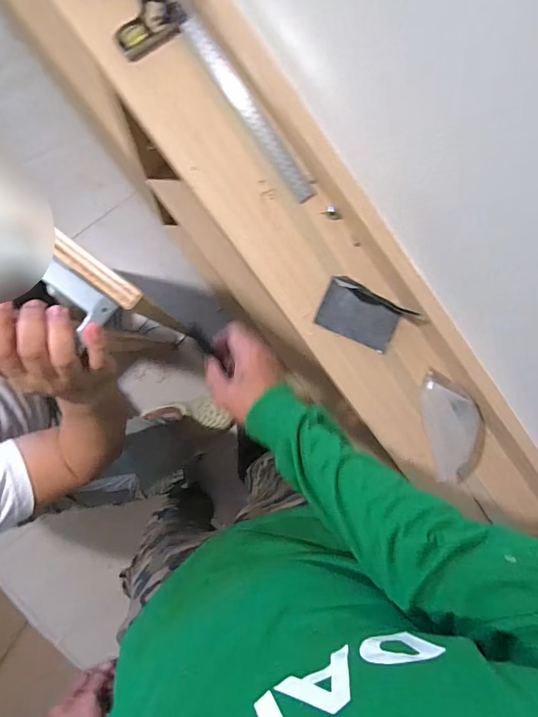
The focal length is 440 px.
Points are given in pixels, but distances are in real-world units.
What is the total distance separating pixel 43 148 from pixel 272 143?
1.011 m

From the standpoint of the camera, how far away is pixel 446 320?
23.12 inches

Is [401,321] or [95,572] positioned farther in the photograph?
[95,572]

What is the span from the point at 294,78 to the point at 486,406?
0.489m

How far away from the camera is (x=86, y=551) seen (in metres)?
1.413

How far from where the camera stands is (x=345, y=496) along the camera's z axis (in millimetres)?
427

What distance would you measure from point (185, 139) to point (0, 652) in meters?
1.396

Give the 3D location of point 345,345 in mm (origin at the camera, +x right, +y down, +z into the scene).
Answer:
(108, -17, 619)

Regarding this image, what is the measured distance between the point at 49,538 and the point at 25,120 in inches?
49.01

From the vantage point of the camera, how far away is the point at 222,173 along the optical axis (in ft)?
1.964

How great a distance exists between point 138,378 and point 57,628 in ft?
2.702

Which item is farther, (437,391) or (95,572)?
(95,572)

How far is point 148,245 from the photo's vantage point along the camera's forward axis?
1.369 m

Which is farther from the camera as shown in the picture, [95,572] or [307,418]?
[95,572]

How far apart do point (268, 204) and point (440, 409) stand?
34.9 cm

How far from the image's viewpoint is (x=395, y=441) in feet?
2.077

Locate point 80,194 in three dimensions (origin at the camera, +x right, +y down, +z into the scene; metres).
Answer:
(-0.555, -0.482, 1.340)

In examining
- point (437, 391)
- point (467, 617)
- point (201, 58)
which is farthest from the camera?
point (201, 58)

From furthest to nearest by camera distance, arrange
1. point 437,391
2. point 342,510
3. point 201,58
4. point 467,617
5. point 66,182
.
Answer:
point 66,182, point 201,58, point 437,391, point 342,510, point 467,617

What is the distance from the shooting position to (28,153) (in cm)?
130.5

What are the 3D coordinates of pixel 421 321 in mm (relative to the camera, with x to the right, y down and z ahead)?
(210, -50, 610)

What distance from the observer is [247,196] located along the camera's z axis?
605mm

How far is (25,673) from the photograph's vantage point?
3.902ft
